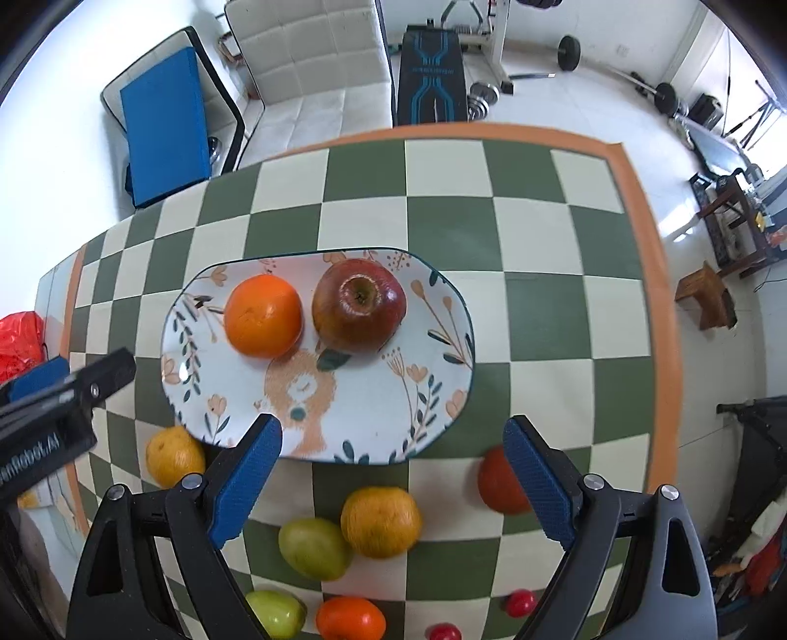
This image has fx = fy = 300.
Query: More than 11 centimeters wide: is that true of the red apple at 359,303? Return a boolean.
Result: false
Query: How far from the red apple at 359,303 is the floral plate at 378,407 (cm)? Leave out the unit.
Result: 8.6
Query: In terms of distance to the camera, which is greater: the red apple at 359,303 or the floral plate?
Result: floral plate
